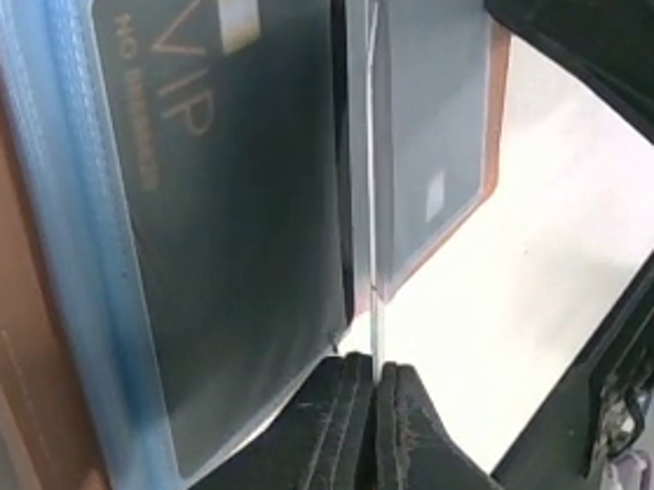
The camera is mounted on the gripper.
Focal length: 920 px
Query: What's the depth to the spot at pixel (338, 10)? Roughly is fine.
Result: 16 cm
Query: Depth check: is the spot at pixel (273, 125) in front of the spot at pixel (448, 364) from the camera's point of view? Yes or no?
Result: Yes
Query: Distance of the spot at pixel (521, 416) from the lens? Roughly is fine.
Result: 35 cm
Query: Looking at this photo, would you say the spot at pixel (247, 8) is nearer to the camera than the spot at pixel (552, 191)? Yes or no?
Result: Yes
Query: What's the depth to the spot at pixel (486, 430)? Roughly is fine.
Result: 32 cm
